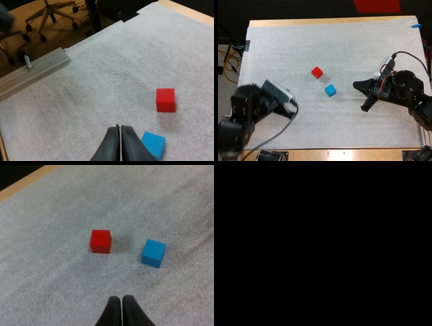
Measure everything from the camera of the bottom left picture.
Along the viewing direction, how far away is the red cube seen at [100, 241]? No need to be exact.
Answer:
17 inches.
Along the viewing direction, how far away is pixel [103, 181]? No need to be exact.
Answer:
22 inches.
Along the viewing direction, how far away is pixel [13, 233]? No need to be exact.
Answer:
20 inches.
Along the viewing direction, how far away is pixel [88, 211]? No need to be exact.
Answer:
20 inches.
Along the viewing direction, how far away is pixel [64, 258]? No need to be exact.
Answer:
18 inches.
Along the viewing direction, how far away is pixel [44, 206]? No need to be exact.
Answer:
21 inches.
